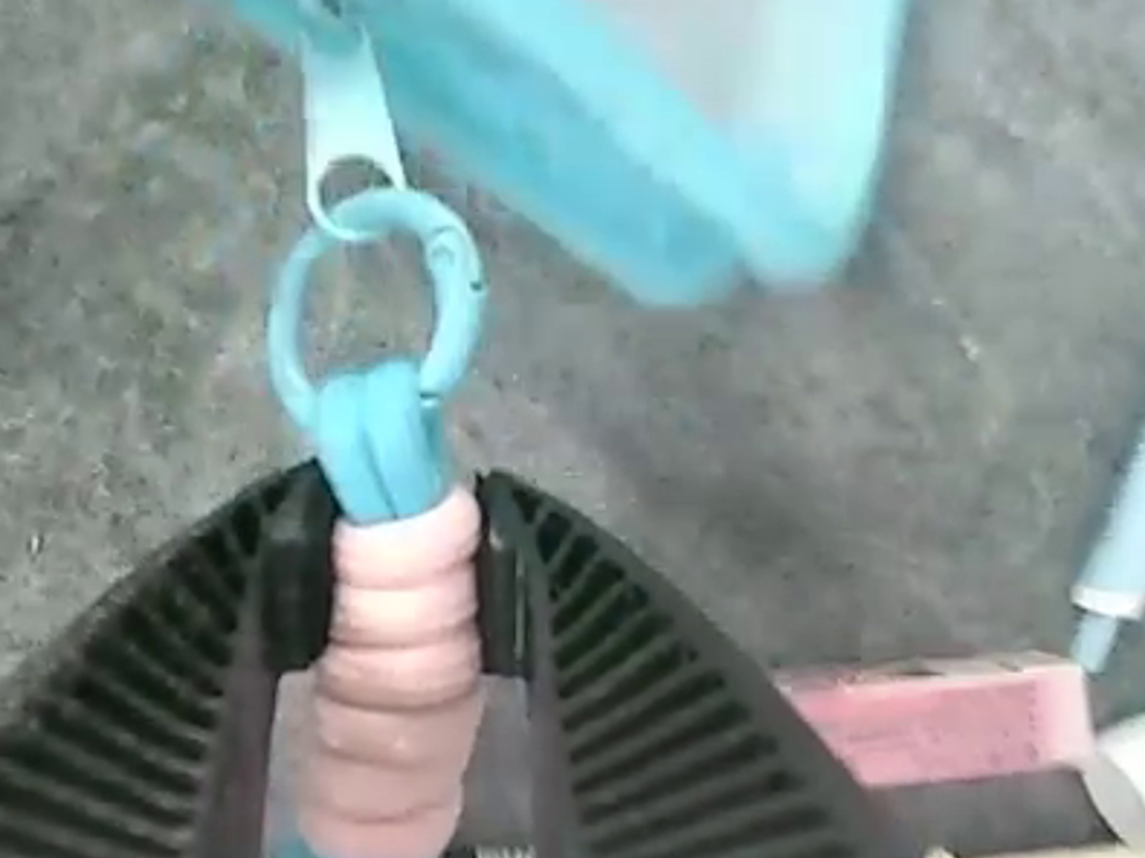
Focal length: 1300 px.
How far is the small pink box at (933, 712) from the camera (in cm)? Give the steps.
Real size ≈ 1.9 cm
Edges: (930, 663), (939, 781)
Size in pixels = √((939 - 930)² + (781 - 663)²) = 118 px
Distance from the camera = focal length · real size / size in pixels = 1300 · 1.9 / 118 = 20.9 cm
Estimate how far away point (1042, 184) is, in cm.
23.4
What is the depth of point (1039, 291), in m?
0.232
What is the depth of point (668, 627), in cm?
10.7
